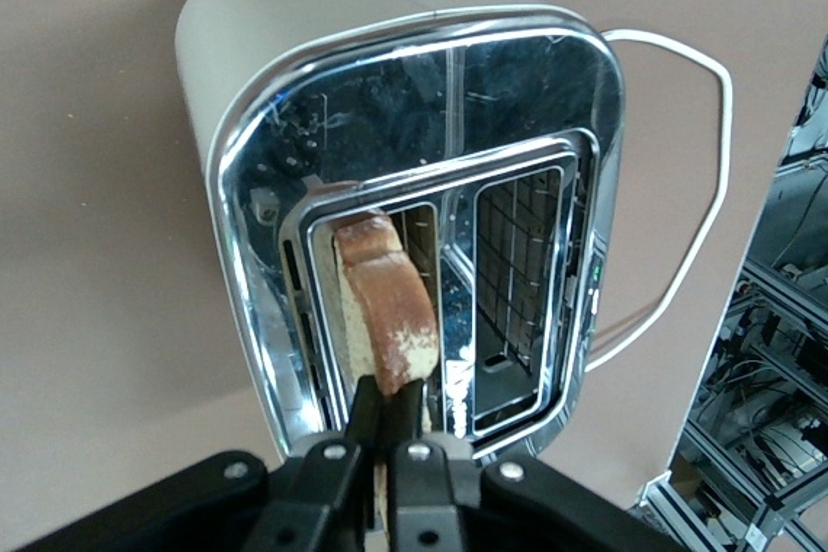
Prompt: how long is the bread at (392,337) actually, not in the image
Use cm. Return JSON.
Response: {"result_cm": 5.4}

Prompt: What's the camera depth reading for the bread at (392,337)? Use cm. Return JSON.
Response: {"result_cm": 15.4}

